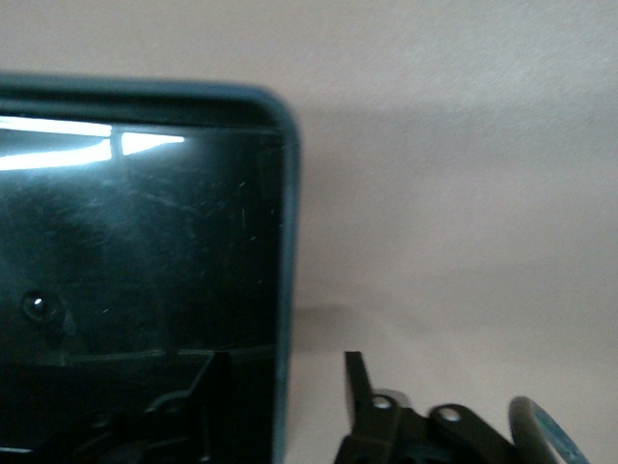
<question>The point at (281,310) is it farther from camera than the point at (105,108)? Return JSON.</question>
<answer>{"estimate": true}</answer>
<question>How far is the tray at (145,243) from the point at (205,350)? In millimetres, please. Return JSON.</question>
<answer>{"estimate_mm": 66}</answer>
<question>please estimate depth for the tray at (145,243)
In millimetres, please. Return JSON.</question>
<answer>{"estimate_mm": 184}</answer>
<question>Estimate how far from the lens the point at (18,117) is. In millimetres, please. Return JSON.</question>
<answer>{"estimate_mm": 168}</answer>
<question>Compute the depth of the point at (208,293) in camera coordinates. In millimetres, please. Return JSON.</question>
<answer>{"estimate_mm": 192}</answer>
<question>Is distance camera to the point at (205,350) smaller than 100 millimetres? Return JSON.</question>
<answer>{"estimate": false}</answer>
